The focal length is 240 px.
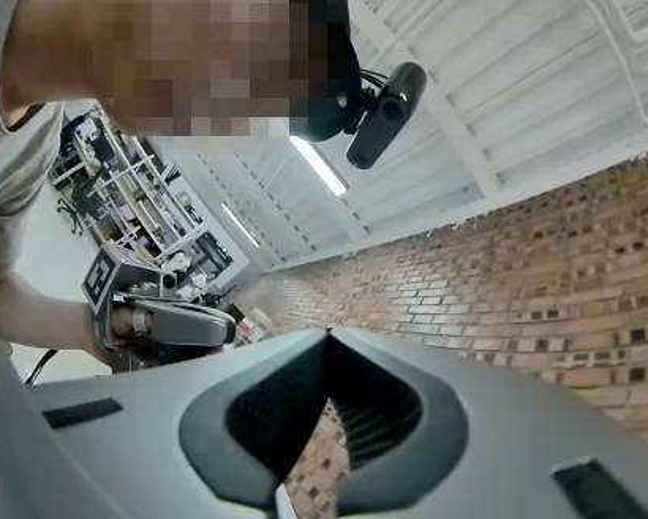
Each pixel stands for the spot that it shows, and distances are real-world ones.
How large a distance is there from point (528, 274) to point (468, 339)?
1.198 feet

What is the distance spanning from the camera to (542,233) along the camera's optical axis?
868 mm

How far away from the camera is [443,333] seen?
1023 millimetres

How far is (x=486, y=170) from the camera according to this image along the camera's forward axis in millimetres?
1389

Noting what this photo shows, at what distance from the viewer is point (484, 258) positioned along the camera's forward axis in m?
1.118

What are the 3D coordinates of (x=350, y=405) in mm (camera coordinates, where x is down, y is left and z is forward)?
(62, -11, 96)

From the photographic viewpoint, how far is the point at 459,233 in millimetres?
1470

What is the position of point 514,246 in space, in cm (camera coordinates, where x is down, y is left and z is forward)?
(-3.1, -92.2, 98.7)

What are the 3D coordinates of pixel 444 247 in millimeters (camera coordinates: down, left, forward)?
(-60, -805, 1504)

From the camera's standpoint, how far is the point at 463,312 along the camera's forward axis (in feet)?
3.299

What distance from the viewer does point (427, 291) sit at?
52.25 inches

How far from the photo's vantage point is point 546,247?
81.5 cm

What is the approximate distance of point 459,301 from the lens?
3.535 feet

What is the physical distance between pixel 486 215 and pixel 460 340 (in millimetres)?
877
